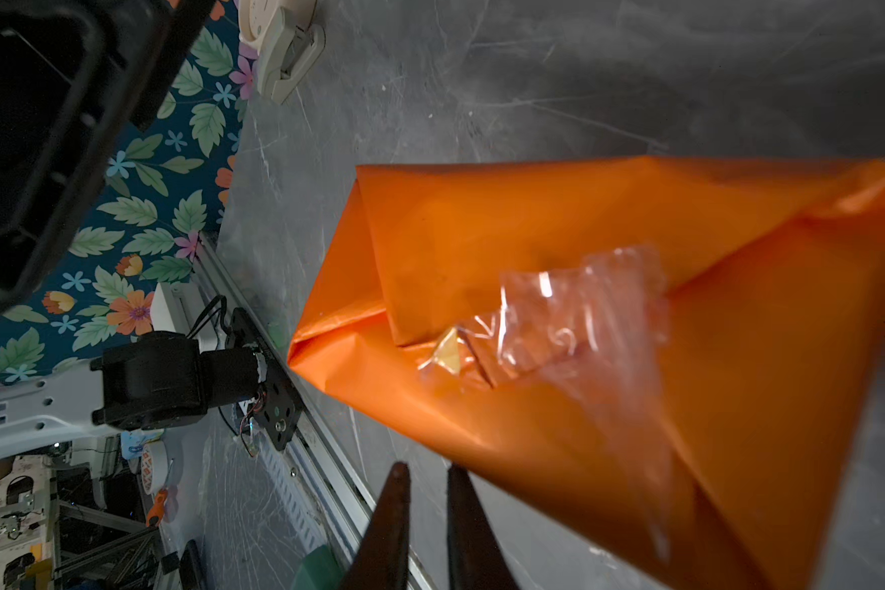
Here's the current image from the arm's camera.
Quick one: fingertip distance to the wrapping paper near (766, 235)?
0.091 m
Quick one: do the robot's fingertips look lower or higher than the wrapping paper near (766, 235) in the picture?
lower
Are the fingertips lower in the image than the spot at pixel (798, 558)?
no
